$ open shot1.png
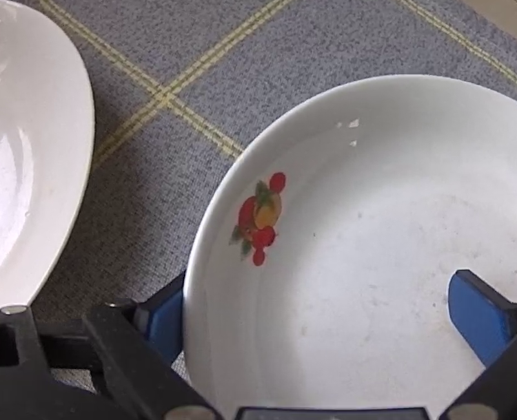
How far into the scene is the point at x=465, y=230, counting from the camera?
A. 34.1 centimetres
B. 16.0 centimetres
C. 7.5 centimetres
B
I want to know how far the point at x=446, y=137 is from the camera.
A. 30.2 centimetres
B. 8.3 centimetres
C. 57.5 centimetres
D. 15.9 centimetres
D
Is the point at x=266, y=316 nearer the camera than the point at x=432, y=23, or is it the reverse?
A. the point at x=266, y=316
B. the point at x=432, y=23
A
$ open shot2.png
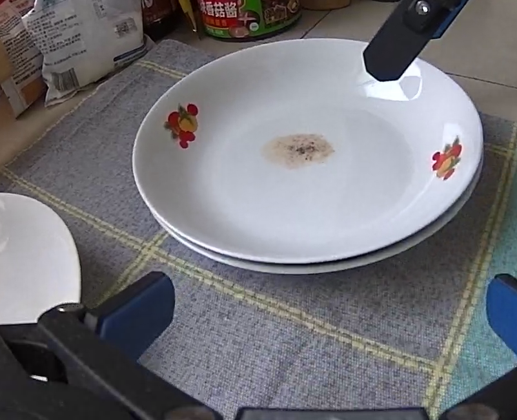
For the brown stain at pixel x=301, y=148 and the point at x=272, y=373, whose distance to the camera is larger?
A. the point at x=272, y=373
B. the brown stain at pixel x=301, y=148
B
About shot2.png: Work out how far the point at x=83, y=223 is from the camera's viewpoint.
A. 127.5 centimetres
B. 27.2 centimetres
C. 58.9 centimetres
B
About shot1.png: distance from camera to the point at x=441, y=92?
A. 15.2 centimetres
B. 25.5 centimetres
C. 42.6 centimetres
A
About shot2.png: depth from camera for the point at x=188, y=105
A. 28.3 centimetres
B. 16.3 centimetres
A
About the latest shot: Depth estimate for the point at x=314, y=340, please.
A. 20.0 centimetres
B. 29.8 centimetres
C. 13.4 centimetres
A
